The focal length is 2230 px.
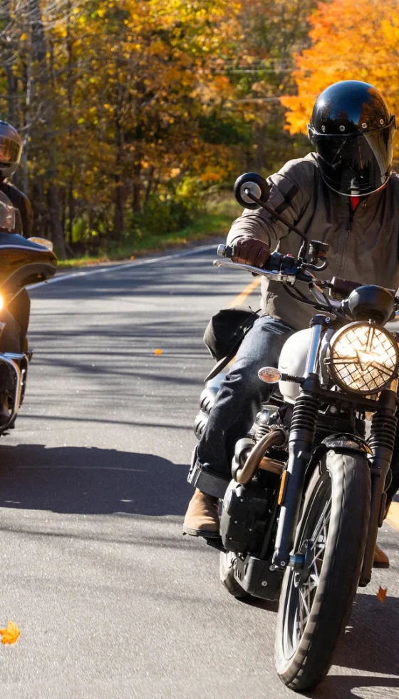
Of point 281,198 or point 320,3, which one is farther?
point 320,3

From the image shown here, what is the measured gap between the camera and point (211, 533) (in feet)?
29.1

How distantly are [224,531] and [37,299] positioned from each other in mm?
25393

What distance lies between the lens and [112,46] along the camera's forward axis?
76.2m

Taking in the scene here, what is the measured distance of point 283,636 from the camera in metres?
7.25

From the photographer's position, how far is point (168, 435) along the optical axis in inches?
582

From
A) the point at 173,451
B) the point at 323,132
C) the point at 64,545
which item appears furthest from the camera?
the point at 173,451

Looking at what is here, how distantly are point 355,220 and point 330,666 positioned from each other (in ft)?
8.31

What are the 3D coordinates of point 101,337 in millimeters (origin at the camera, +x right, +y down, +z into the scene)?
(-1063, -135, 24172)

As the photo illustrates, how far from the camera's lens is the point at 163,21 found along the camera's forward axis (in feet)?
260

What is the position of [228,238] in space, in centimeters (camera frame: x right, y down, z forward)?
(11, -41, 819)

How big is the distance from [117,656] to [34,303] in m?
24.7

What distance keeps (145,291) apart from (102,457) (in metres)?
21.9

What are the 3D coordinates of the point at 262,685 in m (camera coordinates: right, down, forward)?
(0.20, 1.06, 7.03)

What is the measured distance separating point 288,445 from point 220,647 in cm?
95

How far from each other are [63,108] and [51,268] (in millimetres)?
60589

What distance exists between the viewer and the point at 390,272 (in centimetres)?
901

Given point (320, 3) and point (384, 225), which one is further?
point (320, 3)

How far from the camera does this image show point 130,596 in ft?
28.3

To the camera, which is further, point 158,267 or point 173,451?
point 158,267

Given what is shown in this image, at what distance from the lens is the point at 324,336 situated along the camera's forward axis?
698 cm

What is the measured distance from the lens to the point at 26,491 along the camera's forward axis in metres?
11.9

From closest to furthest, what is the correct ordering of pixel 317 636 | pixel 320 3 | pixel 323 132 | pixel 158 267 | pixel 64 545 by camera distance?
pixel 317 636
pixel 323 132
pixel 64 545
pixel 158 267
pixel 320 3
